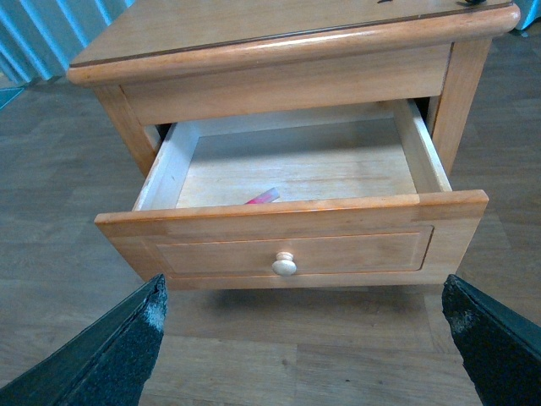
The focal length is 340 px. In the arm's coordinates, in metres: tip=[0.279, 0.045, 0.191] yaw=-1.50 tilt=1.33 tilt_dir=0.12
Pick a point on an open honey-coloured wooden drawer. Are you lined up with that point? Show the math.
Open honey-coloured wooden drawer: pixel (363, 245)
Going straight down, the gripper lands: below the picture
Gap right in the picture ~ 0.050 m
Gap up in the picture ~ 0.156 m
Picture right, in the arm's axes = (cos(yaw), sin(yaw)) = (cos(-1.50), sin(-1.50)) = (0.071, -0.997)
Picture up, in the arm's axes = (-sin(yaw), cos(yaw)) = (0.997, 0.071)
Move = gap right * picture right + gap up * picture up = 0.050 * (0.071, -0.997) + 0.156 * (0.997, 0.071) = (0.159, -0.039) m
New position = tip + move = (0.279, 0.045) + (0.159, -0.039) = (0.438, 0.006) m
Length of the move = sqrt(0.159**2 + (-0.039)**2) = 0.164 m
Lined up (within 0.02 m)? 0.164 >= 0.02, so no
